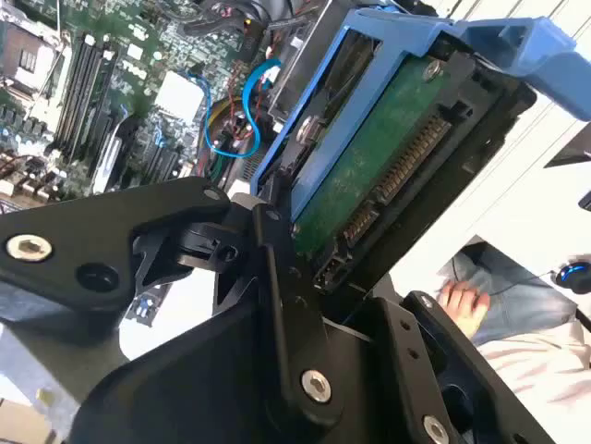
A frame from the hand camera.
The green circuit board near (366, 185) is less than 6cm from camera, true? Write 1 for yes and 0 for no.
0
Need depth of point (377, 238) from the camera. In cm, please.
About 10.5cm from the camera.
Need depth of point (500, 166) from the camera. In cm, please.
Maybe 47.9cm.
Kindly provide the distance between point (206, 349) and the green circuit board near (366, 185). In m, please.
Best guess: 0.064m.
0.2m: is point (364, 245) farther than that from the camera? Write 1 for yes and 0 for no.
0
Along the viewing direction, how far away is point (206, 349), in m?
Point (206, 349) sits about 0.069m away.
